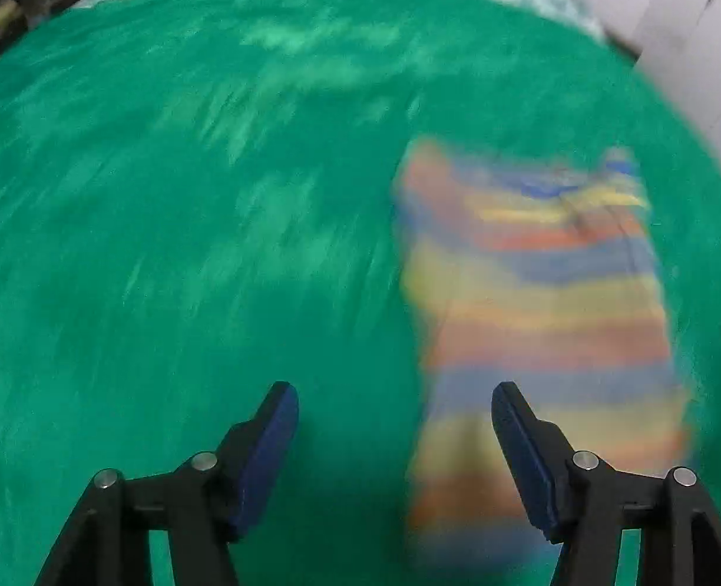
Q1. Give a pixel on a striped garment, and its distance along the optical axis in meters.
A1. (x=541, y=340), 0.174 m

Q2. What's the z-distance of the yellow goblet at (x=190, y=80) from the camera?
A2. I can't see the yellow goblet here.

